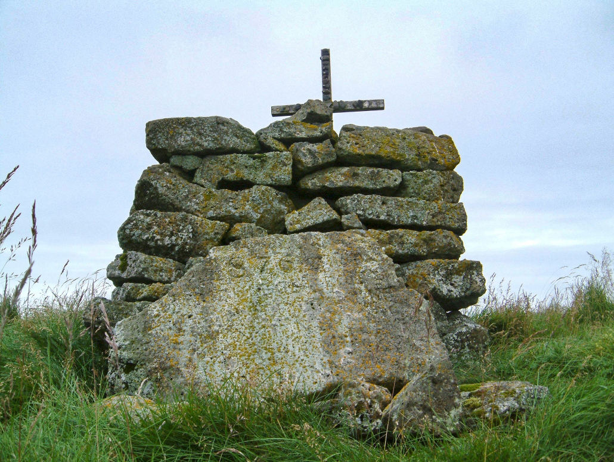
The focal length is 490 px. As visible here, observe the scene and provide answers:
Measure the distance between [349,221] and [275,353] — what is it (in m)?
1.52

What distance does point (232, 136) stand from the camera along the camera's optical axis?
4609mm

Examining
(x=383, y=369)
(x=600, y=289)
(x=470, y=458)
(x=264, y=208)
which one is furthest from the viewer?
(x=600, y=289)

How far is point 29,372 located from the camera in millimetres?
3258

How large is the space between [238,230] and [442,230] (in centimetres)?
182

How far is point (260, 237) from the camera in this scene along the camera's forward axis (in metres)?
3.95

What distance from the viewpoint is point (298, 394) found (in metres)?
2.88

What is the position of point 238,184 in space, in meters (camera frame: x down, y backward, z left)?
(-0.43, -4.60, 0.64)

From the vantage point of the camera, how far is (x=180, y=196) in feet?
14.5

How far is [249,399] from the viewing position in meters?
2.64

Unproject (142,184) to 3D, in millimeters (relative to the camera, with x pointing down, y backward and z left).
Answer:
(-416, -4445, 1483)

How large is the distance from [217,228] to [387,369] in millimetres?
1913

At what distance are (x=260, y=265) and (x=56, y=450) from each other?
1854mm

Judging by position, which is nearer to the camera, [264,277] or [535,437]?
[535,437]

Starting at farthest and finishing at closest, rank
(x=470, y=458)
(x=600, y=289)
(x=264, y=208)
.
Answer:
1. (x=600, y=289)
2. (x=264, y=208)
3. (x=470, y=458)

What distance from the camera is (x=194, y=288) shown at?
3578 mm

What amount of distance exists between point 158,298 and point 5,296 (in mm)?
2207

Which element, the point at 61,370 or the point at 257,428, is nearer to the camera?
the point at 257,428

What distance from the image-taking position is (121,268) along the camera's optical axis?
4141 millimetres

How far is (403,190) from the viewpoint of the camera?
15.4 feet

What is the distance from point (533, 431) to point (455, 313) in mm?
2116

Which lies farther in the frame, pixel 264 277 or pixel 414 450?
pixel 264 277

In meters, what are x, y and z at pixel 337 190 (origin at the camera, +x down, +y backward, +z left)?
(-0.37, -4.59, -0.28)
